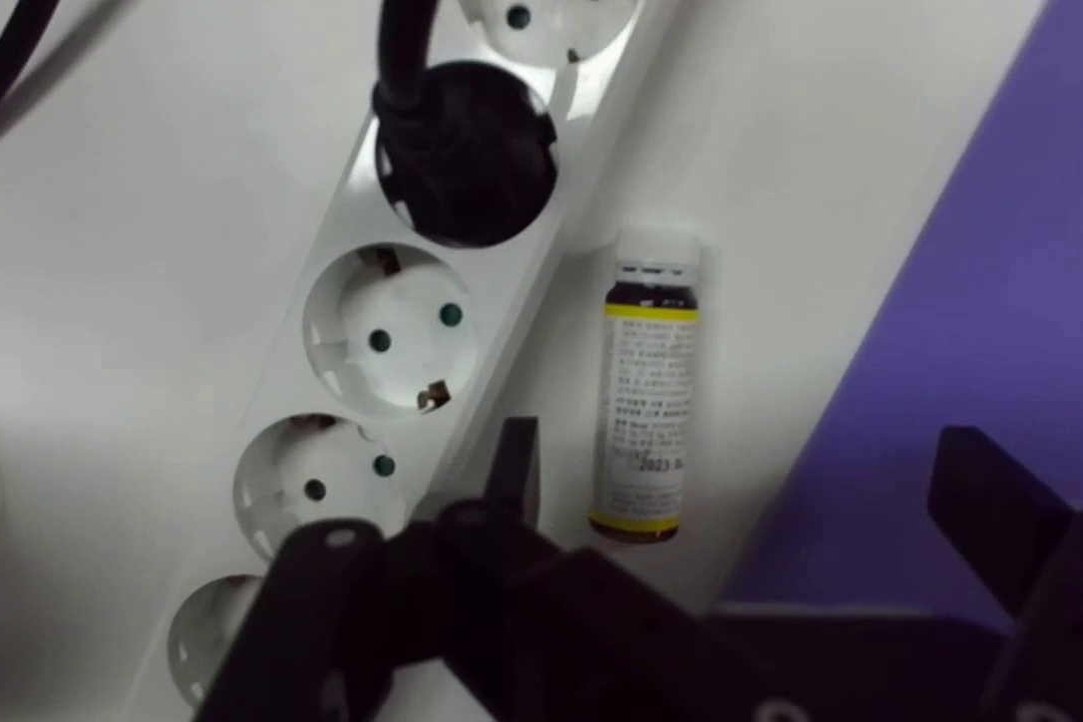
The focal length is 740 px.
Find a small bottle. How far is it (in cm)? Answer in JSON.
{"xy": [650, 309], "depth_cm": 17.7}
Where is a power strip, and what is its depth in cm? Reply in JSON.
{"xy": [413, 309], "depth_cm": 17.9}
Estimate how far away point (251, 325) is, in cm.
20.7
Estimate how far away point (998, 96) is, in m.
0.189
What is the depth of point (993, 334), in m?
0.195
